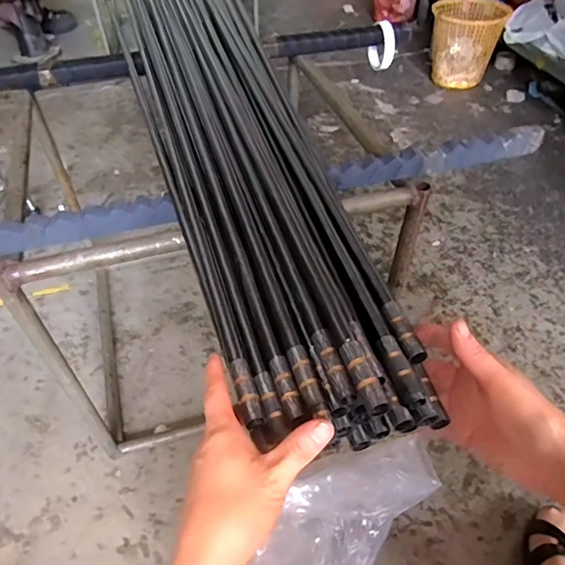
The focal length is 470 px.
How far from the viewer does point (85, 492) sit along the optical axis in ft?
2.717

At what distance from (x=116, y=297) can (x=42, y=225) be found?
64.5 centimetres

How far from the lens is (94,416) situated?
75.2 centimetres

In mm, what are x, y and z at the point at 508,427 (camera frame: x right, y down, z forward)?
(160, 103, 331)

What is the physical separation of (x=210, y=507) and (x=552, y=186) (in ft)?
4.996

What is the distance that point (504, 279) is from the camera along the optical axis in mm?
1175

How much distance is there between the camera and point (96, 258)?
543 millimetres

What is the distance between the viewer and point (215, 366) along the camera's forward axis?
0.362 metres

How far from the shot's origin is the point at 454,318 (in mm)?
1106

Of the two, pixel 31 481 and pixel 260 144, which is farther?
pixel 31 481

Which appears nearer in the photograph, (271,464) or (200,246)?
(271,464)

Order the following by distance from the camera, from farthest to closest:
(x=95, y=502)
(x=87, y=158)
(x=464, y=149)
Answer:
(x=87, y=158)
(x=95, y=502)
(x=464, y=149)

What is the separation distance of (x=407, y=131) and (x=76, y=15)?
6.040ft

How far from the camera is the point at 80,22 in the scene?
2471mm

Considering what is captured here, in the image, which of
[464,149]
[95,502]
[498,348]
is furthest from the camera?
[498,348]

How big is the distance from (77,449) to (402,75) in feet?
6.081

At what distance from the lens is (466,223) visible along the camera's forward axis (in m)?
1.318

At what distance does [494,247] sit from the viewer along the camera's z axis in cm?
125.1

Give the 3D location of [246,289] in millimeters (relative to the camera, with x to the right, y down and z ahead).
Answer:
(-32, 7, 421)

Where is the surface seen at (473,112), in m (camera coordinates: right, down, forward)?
(0.684, -0.609, 1.749)

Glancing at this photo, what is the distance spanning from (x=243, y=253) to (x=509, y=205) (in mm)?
1209

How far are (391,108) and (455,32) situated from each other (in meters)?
0.338

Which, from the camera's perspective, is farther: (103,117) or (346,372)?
(103,117)
